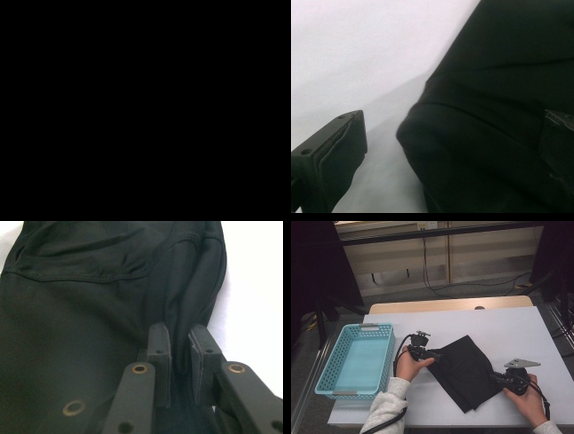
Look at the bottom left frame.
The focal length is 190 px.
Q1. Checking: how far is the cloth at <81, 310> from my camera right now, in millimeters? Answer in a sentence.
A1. The cloth at <81, 310> appears at a camera distance of 164 millimeters.

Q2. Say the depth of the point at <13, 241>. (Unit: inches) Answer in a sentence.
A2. From the viewpoint of this photo, the point at <13, 241> is 10.1 inches away.

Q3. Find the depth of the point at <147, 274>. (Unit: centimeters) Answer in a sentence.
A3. The estimated depth of the point at <147, 274> from the camera is 15.8 centimeters.

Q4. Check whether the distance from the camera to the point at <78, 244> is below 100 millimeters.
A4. no

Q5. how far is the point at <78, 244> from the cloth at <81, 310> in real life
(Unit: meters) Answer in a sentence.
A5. The 3D distance between the cloth at <81, 310> and the point at <78, 244> comes to 0.076 meters.

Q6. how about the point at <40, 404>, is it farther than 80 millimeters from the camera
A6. yes

